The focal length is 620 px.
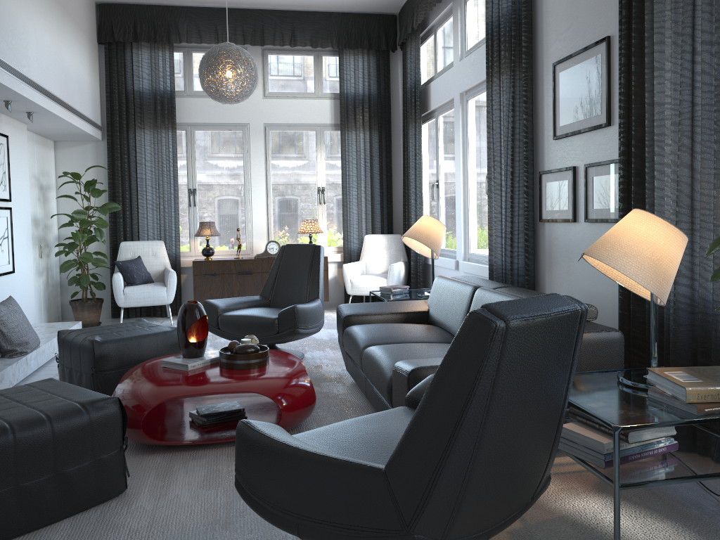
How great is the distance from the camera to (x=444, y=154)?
6.13 meters

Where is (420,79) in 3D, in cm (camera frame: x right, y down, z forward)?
(61, -168, 633)

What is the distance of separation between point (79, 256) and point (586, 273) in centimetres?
494

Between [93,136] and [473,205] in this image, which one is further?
[93,136]

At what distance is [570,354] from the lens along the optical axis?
1.50m

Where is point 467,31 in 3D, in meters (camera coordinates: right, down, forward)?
(0.93, -1.83, 5.36)

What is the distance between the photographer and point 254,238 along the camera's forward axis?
6959 millimetres

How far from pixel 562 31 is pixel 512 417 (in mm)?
2979

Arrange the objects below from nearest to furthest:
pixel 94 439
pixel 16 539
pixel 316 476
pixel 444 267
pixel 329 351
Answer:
pixel 316 476
pixel 16 539
pixel 94 439
pixel 329 351
pixel 444 267

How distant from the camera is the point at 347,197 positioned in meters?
7.03

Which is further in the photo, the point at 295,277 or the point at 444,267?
the point at 444,267

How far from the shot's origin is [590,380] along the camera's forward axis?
2.25 m

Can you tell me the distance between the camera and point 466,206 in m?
5.52

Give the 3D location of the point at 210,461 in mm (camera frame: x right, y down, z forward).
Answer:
(-626, 907, 2609)

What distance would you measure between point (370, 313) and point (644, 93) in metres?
2.02

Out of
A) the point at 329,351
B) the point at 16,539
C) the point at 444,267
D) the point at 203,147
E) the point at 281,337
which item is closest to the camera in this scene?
the point at 16,539

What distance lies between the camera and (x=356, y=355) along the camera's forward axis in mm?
3422

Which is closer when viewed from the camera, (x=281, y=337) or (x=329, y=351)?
(x=281, y=337)

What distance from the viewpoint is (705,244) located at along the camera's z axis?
248 centimetres

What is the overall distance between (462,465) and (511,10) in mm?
3598

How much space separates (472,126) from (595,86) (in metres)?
2.01

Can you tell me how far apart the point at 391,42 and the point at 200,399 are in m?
4.92

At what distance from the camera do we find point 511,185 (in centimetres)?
419
